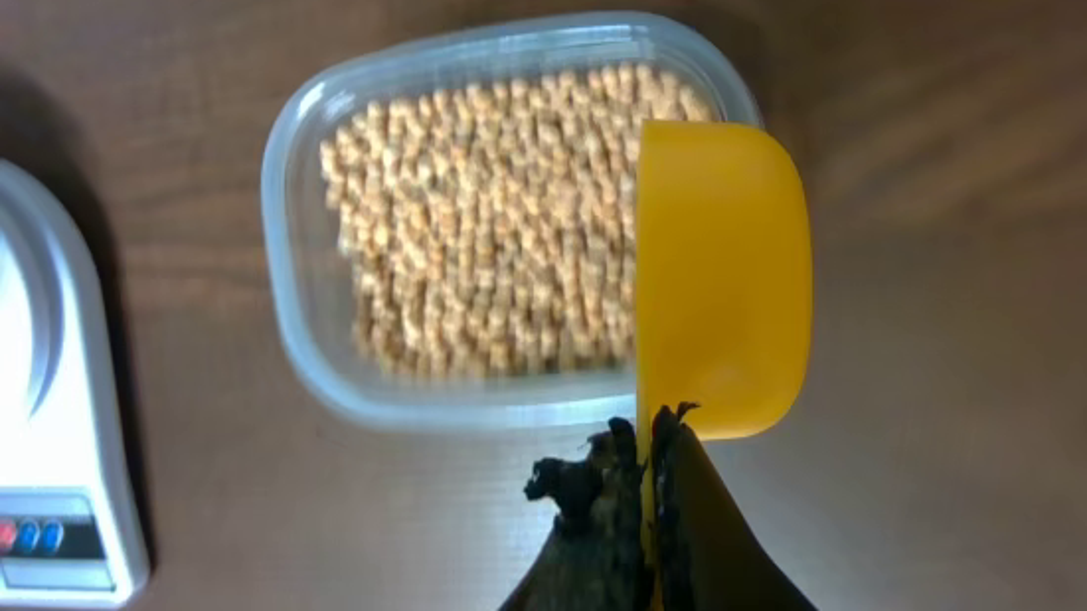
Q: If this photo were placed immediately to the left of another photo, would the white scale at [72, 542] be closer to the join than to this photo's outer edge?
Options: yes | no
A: no
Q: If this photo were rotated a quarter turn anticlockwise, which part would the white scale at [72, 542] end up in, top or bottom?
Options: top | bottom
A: bottom
